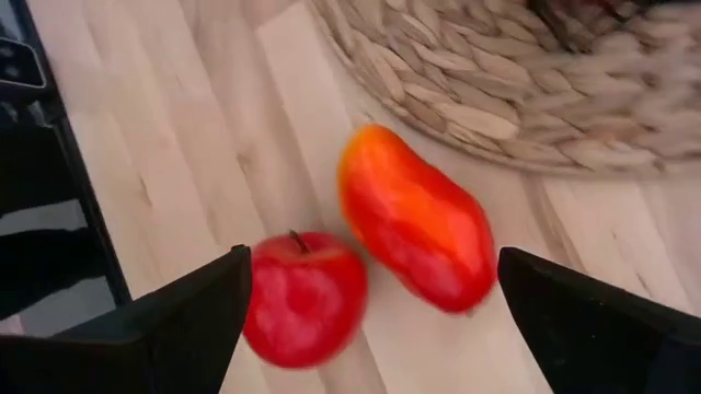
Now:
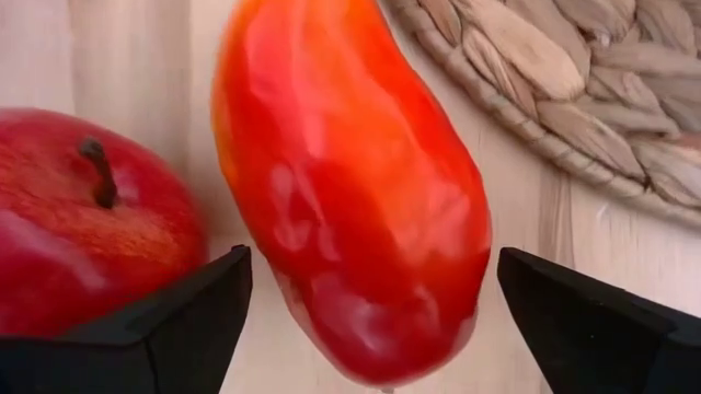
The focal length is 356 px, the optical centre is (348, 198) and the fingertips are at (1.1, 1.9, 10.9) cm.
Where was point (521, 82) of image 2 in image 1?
[485, 139]
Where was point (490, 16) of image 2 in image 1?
[456, 114]
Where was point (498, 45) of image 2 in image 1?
[465, 126]
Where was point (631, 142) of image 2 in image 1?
[558, 147]
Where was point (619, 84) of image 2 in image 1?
[538, 120]
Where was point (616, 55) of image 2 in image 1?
[530, 106]
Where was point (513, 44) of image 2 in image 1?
[473, 123]
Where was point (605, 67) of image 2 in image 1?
[527, 114]
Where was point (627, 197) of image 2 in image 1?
[571, 175]
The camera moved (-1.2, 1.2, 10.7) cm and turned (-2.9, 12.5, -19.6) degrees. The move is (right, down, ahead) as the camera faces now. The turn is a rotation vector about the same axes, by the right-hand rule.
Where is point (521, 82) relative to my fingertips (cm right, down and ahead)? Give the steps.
Match in image 1: (485, 139)
Lens distortion: small
Without the rotation = (485, 139) rotated by (2.9, -12.5, 19.6) degrees = (417, 159)
Shift in x = 417 - 521 = -104 px
Pixels from centre = 417 - 348 = 69 px
Depth = (focal length * move right - pixels from centre * move ahead) / shift = (356 * (-1.2) - 69 * 10.7) / (-104) = (-427.2 - 738.3) / (-104) = -1165.5 / (-104) = 11.2 cm
Right of the camera = (x - centre x) * depth / focal length = (521 - 348) * 11.2 / 356 = 5.4 cm
Down from the camera = (y - centre y) * depth / focal length = (82 - 198) * 11.2 / 356 = -3.6 cm
Offset = (right, down, depth) - fingertips = (5.4, -3.6, 11.2) - (1.1, 1.9, 10.9) = (4.3, -5.5, 0.3) cm
Would closing now pinch that exact spot? no
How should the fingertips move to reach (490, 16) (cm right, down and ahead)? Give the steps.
Match in image 1: (456, 114)
Lens distortion: small
Without the rotation = (456, 114) rotated by (2.9, -12.5, 19.6) degrees = (401, 126)
Shift in y = 126 - 16 = 110 px
Pixels from centre = 126 - 198 = -72 px
Depth = (focal length * move down - pixels from centre * move ahead) / shift = (356 * 1.2 - (-72) * 10.7) / 110 = (427.2 - (-770.4)) / 110 = 1197.6 / 110 = 10.9 cm
Right of the camera = (x - centre x) * depth / focal length = (490 - 348) * 10.9 / 356 = 4.3 cm
Down from the camera = (y - centre y) * depth / focal length = (16 - 198) * 10.9 / 356 = -5.6 cm
Offset = (right, down, depth) - fingertips = (4.3, -5.6, 10.9) - (1.1, 1.9, 10.9) = (3.2, -7.5, 0.0) cm
Would closing now pinch that exact spot? no
